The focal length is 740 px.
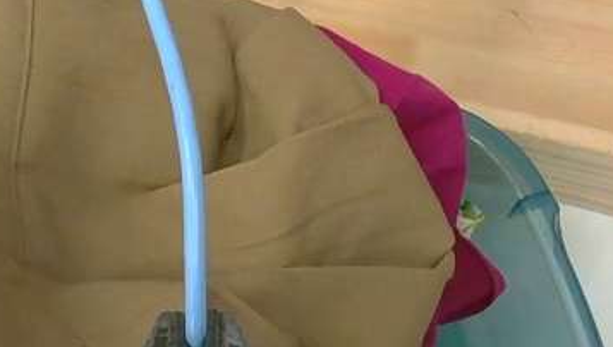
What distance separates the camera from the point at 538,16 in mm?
527

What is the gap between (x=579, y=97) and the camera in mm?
488

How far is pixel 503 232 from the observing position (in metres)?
0.363

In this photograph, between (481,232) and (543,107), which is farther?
(543,107)

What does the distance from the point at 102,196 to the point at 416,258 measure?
127 mm

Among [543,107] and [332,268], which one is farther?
[543,107]

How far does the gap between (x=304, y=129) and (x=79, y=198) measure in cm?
9.3

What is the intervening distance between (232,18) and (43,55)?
0.102m

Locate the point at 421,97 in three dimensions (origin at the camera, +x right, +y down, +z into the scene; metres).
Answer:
(0.052, -0.035, 0.364)

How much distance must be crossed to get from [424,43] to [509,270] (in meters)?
0.205

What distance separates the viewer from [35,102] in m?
0.257

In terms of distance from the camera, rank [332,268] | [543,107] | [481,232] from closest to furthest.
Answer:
[332,268], [481,232], [543,107]

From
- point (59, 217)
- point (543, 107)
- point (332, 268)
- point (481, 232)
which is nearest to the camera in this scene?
point (59, 217)

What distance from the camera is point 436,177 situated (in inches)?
14.21

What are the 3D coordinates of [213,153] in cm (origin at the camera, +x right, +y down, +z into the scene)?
(-3.8, -0.8, 29.9)

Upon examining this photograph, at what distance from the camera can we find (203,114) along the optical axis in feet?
0.981

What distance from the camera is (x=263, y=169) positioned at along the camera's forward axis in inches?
11.37

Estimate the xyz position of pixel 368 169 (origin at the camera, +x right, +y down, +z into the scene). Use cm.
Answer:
(2.3, -0.1, 30.5)

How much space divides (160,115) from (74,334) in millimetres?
102

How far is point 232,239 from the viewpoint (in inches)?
10.99

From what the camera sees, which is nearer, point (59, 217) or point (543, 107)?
point (59, 217)

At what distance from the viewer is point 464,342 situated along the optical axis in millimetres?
384
